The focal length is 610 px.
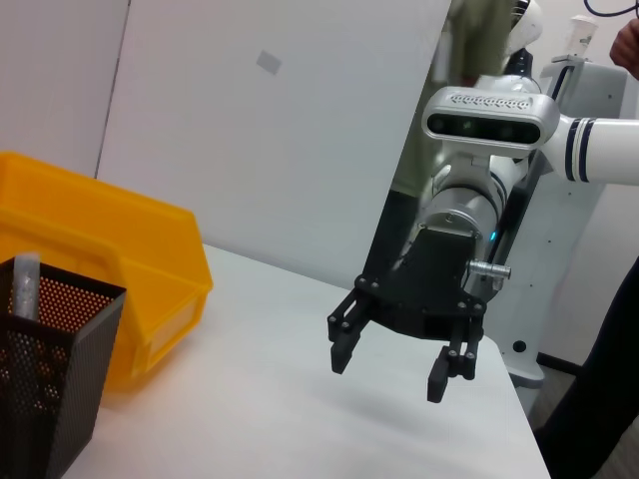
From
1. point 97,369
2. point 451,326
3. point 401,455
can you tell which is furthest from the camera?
point 401,455

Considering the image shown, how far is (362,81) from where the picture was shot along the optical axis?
79.8cm

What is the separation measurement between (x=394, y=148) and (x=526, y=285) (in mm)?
1373

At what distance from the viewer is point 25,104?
2.164ft

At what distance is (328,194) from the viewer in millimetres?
840

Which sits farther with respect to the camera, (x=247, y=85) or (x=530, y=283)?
(x=530, y=283)

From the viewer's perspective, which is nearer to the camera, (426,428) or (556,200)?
(426,428)

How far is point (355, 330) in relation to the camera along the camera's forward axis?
1.433 feet

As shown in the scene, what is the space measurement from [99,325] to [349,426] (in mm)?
249

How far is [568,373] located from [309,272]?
222.9 cm

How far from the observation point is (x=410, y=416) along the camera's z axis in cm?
55.6

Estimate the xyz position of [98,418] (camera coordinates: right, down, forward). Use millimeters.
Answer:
(-150, 124, 429)

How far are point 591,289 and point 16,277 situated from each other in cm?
263.0

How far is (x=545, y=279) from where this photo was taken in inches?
79.32

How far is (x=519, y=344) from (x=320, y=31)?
1596mm

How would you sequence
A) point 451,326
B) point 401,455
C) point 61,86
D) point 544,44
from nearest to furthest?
point 451,326 → point 401,455 → point 61,86 → point 544,44

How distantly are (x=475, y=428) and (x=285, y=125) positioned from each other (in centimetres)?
45.7

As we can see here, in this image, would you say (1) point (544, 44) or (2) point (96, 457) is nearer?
(2) point (96, 457)

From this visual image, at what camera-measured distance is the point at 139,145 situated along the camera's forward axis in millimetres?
848

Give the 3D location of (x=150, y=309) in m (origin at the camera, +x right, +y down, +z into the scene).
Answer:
(-0.142, 0.060, 0.535)

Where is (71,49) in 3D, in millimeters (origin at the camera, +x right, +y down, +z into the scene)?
(-279, -224, 711)

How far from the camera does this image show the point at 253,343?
60.6cm

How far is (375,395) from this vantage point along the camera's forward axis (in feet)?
1.89
